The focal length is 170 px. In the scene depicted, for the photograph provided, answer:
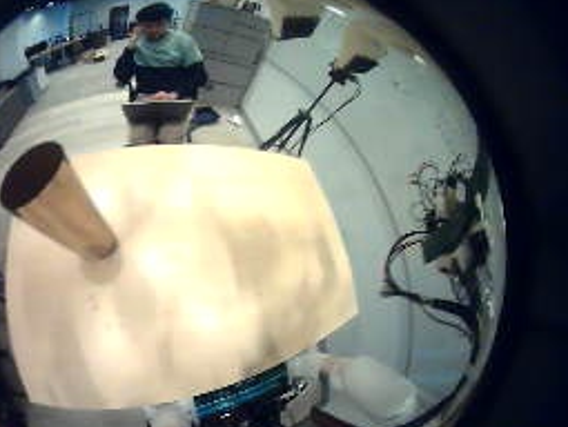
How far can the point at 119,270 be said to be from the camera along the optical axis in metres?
0.226

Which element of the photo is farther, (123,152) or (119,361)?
(123,152)

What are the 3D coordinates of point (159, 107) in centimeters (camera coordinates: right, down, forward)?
(-46.3, -51.0, 54.9)

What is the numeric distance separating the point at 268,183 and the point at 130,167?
0.485m

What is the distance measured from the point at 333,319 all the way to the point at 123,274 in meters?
0.718

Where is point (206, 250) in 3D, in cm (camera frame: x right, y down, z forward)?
(-19.5, 9.2, 39.2)

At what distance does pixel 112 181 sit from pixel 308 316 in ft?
2.459

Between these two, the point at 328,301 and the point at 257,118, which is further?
the point at 257,118

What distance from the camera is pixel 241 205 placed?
0.535m

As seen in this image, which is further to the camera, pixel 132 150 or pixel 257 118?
pixel 257 118

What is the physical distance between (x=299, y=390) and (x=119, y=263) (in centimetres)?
69.4

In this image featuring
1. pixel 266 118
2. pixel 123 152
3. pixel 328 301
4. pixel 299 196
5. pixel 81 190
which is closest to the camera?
pixel 81 190

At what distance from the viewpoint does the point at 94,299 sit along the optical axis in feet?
0.518

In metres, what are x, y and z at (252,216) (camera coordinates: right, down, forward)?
(-0.097, 0.009, 0.543)

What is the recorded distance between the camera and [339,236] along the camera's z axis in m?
0.835

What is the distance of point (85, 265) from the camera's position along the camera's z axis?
172 millimetres

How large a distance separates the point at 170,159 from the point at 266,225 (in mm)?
384

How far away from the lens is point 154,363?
0.185m

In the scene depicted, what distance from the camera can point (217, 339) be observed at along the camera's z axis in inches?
12.07

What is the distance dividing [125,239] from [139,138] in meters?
0.611

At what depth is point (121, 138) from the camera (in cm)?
103.5

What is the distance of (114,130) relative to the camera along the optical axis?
3.363 feet

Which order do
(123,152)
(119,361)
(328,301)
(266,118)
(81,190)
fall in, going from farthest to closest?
(266,118) > (328,301) > (123,152) > (119,361) > (81,190)
